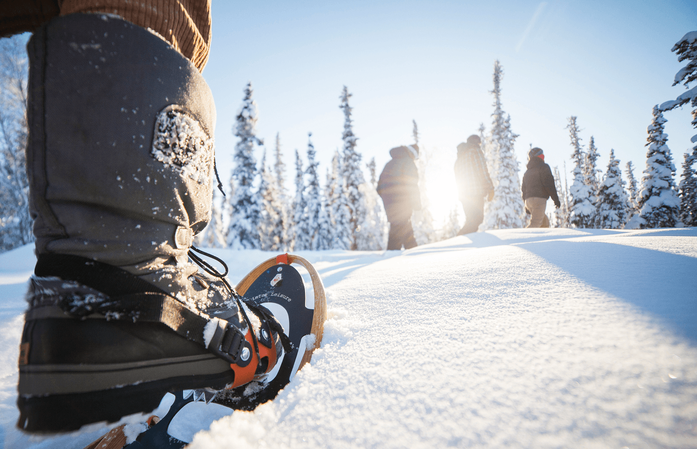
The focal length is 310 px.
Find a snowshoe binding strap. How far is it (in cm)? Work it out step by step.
Pixel: (149, 306)
Opposite edges: (36, 264), (285, 344)
Apparent size = sqrt((285 - 36)**2 + (344 - 264)**2) = 262 px
Physical size ~ 25.2 cm
Depth = focal length * physical size / apparent size = 310 * 25.2 / 262 = 29.8 cm
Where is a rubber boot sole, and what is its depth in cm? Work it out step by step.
Pixel: (104, 402)
Opposite edges: (17, 423), (230, 377)
Apparent size = sqrt((230 - 17)**2 + (423 - 377)**2) = 218 px
Physical size ~ 18.9 cm
Depth = focal length * physical size / apparent size = 310 * 18.9 / 218 = 26.9 cm
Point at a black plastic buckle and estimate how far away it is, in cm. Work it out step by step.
Pixel: (231, 344)
Opposite edges: (218, 328), (248, 364)
Apparent size = sqrt((248 - 218)**2 + (364 - 328)**2) = 47 px
Physical size ~ 5.3 cm
Depth = focal length * physical size / apparent size = 310 * 5.3 / 47 = 35.0 cm
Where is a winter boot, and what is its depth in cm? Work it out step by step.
Pixel: (123, 231)
Opposite edges: (107, 17), (137, 410)
Apparent size = sqrt((137 - 107)**2 + (410 - 17)**2) = 394 px
Physical size ~ 37.4 cm
Depth = focal length * physical size / apparent size = 310 * 37.4 / 394 = 29.4 cm
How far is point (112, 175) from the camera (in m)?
0.296
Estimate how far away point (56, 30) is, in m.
0.276
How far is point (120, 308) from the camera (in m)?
0.294
